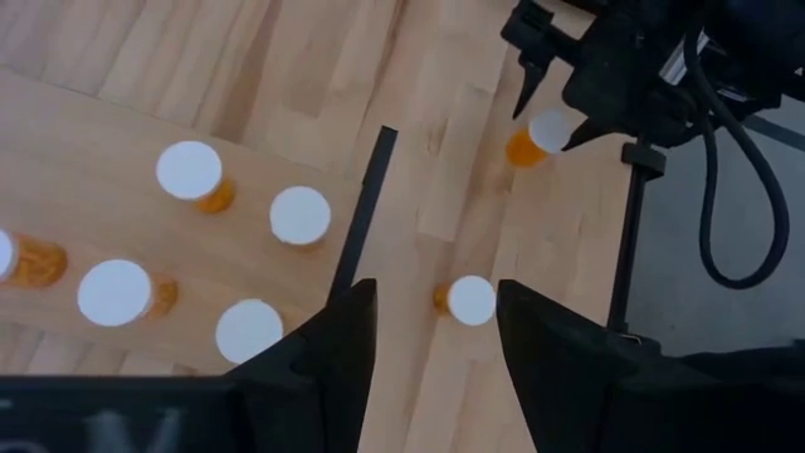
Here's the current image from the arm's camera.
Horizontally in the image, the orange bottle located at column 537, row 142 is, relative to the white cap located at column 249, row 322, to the right.
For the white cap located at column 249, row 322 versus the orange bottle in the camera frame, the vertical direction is down.
